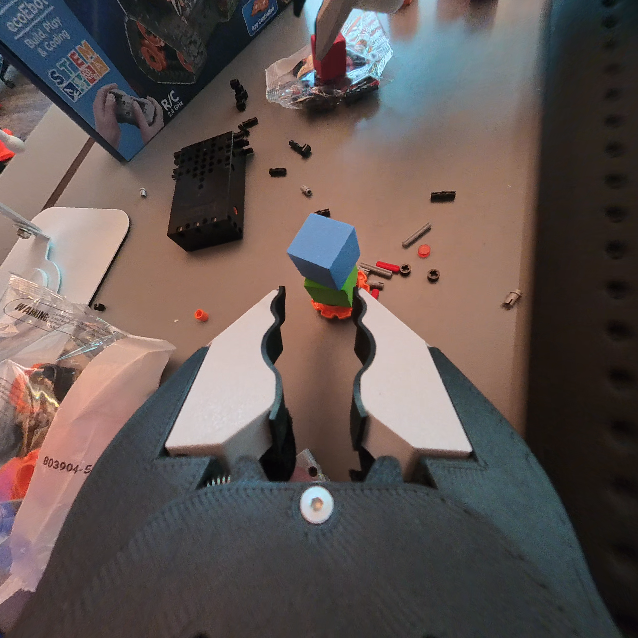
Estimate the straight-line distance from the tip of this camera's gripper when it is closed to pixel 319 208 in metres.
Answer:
0.102

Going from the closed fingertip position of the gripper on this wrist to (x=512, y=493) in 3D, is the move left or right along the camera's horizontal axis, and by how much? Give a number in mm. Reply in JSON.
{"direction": "right", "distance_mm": 39}

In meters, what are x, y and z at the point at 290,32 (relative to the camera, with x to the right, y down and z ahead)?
(-0.035, -0.345, 0.322)

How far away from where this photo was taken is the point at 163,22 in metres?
0.270

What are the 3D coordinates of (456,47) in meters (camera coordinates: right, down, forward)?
(0.123, -0.244, 0.240)

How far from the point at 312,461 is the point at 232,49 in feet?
1.506

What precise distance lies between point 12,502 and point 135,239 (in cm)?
22.1

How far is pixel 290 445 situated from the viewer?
16.2 cm

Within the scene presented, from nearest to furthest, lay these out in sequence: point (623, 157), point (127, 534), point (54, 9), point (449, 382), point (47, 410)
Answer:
point (127, 534)
point (449, 382)
point (623, 157)
point (47, 410)
point (54, 9)

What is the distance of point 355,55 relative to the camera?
261 mm

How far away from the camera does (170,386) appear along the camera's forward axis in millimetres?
78

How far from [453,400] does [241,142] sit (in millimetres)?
277

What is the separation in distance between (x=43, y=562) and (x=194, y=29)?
0.474 m

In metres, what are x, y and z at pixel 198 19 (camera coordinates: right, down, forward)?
(-0.129, -0.322, 0.288)

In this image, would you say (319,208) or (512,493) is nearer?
(512,493)

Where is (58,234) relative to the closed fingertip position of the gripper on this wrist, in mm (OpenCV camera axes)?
(-292, -79, 148)

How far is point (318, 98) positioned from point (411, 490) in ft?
0.990

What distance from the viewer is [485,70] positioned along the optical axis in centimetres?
22.2

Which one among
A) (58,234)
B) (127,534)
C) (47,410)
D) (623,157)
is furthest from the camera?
(58,234)

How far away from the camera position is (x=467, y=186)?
0.626 feet

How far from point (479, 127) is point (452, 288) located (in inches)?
5.40

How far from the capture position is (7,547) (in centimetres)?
16.8

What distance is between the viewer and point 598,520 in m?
0.104

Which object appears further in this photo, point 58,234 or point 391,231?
point 58,234

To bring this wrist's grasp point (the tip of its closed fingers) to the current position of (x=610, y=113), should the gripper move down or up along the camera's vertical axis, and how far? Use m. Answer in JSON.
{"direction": "up", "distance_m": 0.107}

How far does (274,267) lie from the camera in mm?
212

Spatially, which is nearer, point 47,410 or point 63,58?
point 47,410
